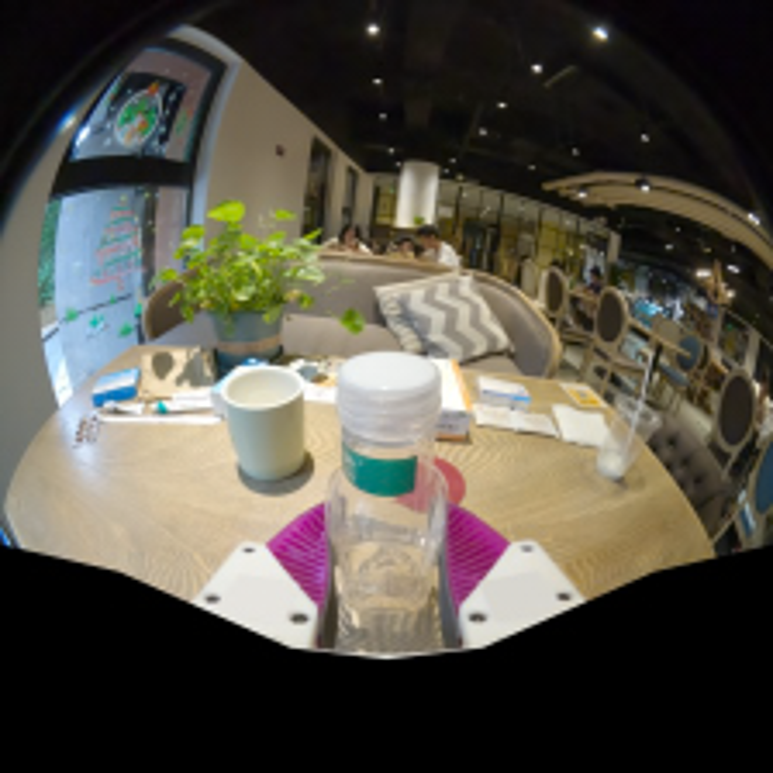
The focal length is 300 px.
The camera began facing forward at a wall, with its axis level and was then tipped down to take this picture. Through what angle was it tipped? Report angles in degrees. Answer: 29
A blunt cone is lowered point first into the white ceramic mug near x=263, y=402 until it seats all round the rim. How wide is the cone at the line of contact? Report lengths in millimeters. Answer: 79
